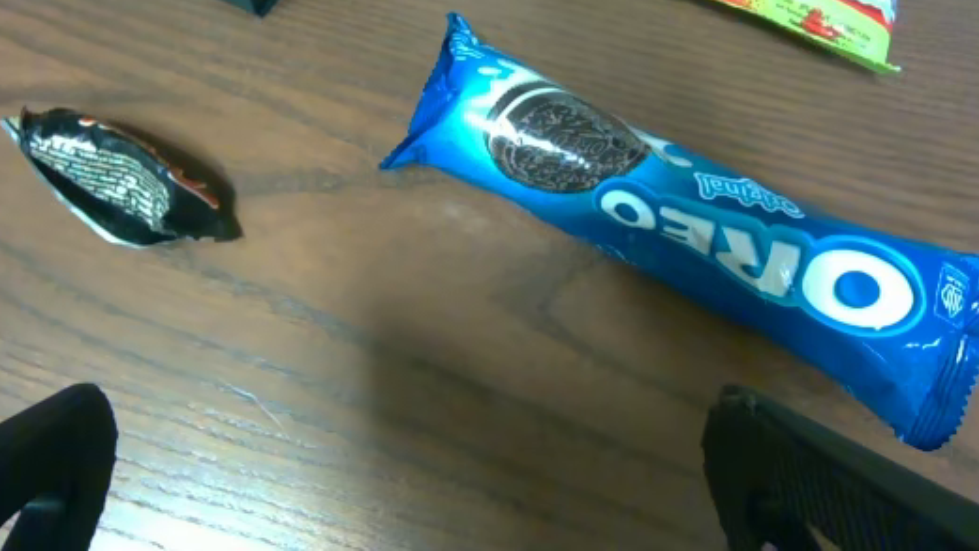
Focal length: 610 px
1. Nudging the blue Oreo pack so it sits further from the image's vertical centre line means moving it which way, right or left?
A. right
B. left
A
2. If you swept your gaze across the photo from one side edge to the other, which edge, right or left, should you start from to reach the blue Oreo pack as early as possible?
A. left
B. right
B
